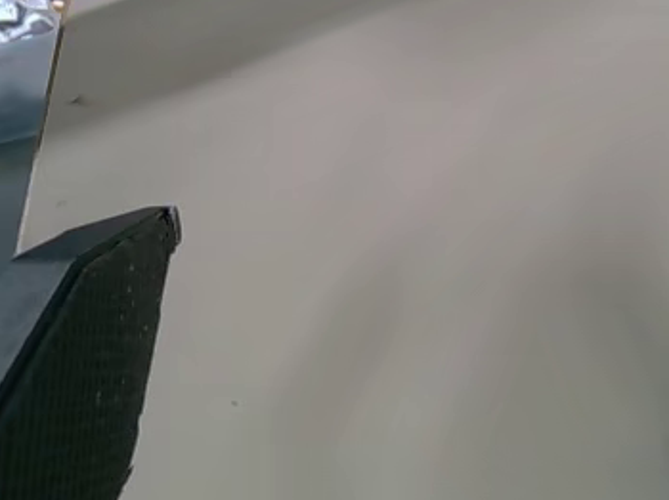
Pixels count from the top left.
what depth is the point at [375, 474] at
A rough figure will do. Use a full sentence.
The point at [375, 474] sits 186 mm from the camera.

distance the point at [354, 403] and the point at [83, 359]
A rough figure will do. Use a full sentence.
The distance from the point at [354, 403] to the point at [83, 359] is 130 mm.

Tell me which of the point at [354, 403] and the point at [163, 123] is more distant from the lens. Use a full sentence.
Looking at the point at [354, 403] and the point at [163, 123], the one further back is the point at [163, 123].

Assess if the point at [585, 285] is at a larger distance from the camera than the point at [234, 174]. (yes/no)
no

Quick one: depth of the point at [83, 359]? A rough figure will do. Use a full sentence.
The picture puts the point at [83, 359] at a depth of 77 mm.

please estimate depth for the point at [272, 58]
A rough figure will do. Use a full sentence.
The point at [272, 58] appears at a camera distance of 328 mm.

